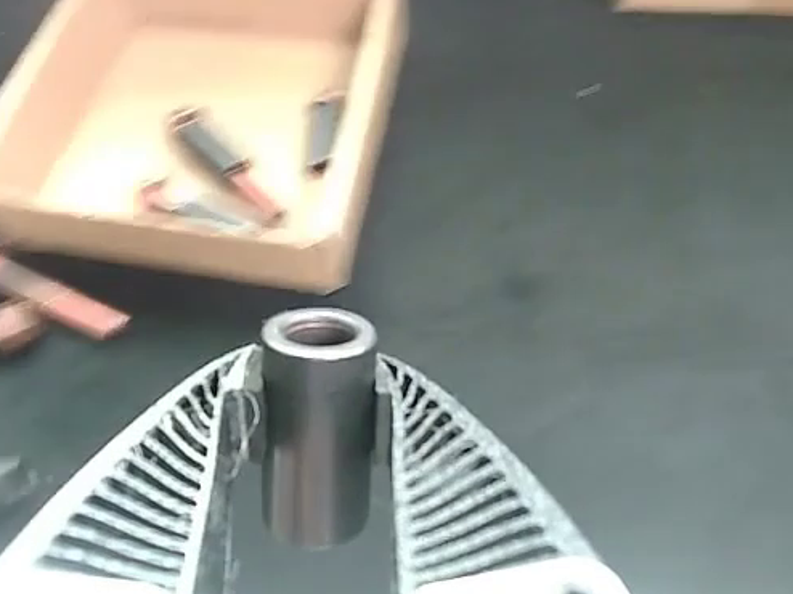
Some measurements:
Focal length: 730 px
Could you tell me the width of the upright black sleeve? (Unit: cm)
1.9cm

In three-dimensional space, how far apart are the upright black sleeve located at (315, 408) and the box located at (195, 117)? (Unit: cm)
25.0cm

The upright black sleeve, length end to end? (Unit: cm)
4.1cm

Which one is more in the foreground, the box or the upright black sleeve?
the upright black sleeve

